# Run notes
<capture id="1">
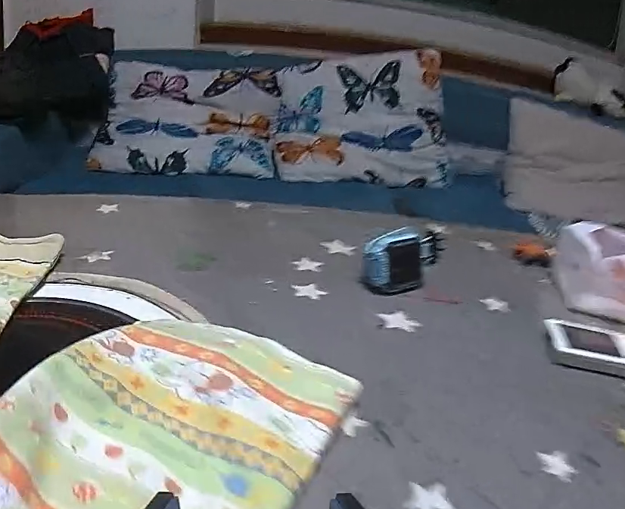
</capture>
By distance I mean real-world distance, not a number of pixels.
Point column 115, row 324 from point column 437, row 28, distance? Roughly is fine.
around 2.4 m
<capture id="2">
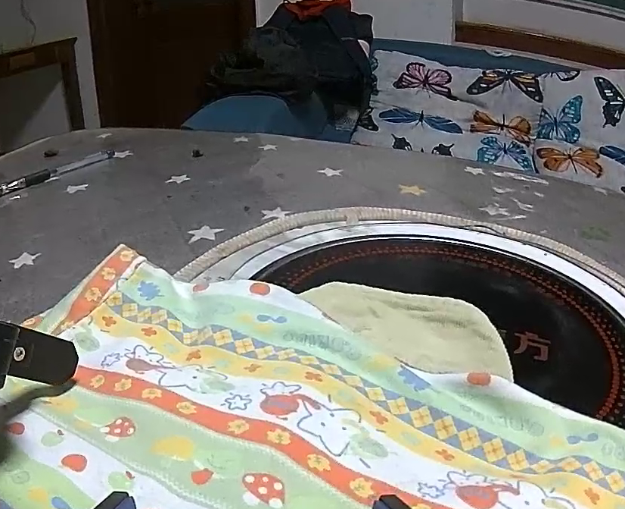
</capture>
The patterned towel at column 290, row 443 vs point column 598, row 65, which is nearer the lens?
the patterned towel at column 290, row 443
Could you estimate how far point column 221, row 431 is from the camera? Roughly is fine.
around 0.2 m
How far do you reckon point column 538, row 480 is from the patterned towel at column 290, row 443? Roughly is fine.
around 0.1 m
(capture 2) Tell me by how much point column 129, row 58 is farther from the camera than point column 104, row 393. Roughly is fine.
around 2.3 m
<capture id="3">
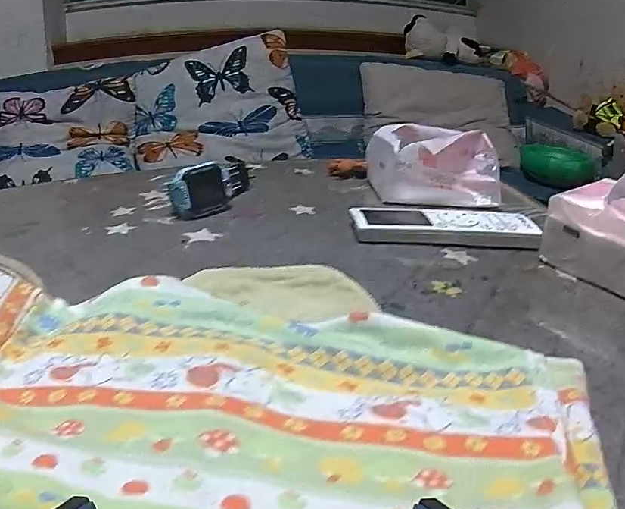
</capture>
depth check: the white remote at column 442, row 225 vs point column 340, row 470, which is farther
the white remote at column 442, row 225
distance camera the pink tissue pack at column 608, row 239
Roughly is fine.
around 0.4 m
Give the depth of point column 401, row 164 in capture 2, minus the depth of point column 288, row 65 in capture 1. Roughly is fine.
-1.3 m
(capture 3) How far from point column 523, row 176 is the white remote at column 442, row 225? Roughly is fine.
around 1.6 m
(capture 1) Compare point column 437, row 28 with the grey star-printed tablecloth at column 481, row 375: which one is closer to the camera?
the grey star-printed tablecloth at column 481, row 375
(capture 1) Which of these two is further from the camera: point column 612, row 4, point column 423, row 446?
point column 612, row 4
